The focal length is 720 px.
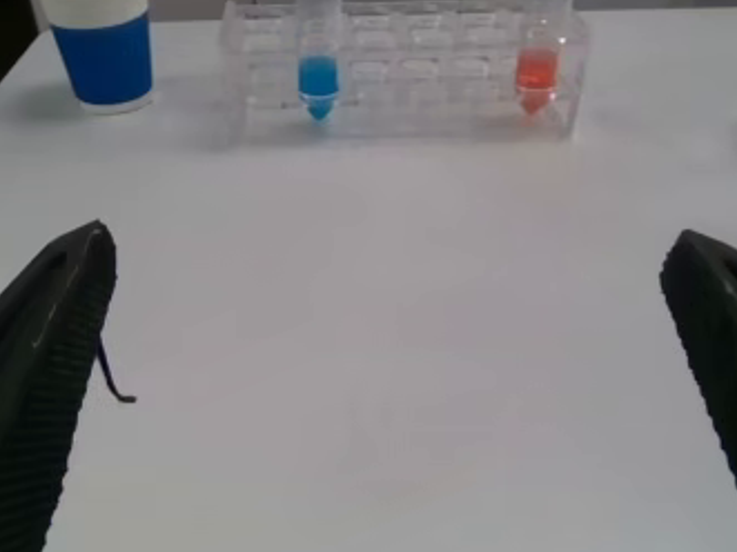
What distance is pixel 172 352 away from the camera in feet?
1.111

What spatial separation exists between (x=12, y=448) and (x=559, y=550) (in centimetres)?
23.4

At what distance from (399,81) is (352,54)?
35 millimetres

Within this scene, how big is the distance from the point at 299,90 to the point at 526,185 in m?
0.162

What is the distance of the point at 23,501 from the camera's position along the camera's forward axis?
8.0 centimetres

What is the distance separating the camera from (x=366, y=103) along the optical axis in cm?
48.9

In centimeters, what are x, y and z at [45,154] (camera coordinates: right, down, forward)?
(-22.2, -8.3, 47.9)

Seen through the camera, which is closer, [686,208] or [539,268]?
[539,268]

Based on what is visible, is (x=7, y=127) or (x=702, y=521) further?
(x=7, y=127)

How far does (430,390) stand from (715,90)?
0.387m

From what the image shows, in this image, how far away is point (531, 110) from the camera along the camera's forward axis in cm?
50.1

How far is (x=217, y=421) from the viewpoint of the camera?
0.308m

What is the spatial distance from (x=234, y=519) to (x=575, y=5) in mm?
1215

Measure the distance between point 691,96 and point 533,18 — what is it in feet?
0.512

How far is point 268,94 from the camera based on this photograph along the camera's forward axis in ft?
1.580

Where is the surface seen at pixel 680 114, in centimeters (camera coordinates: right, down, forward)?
(22.3, -11.6, 53.0)

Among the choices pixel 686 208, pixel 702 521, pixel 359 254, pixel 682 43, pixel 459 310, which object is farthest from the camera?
pixel 682 43

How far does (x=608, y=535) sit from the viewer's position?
274 mm

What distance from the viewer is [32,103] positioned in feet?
1.766

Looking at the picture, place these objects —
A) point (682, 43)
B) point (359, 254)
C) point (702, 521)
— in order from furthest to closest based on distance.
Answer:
point (682, 43) > point (359, 254) > point (702, 521)

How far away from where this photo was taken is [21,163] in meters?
0.468

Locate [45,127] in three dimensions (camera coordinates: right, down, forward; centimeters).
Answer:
(-23.5, -10.8, 50.7)

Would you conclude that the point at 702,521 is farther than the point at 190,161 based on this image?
No
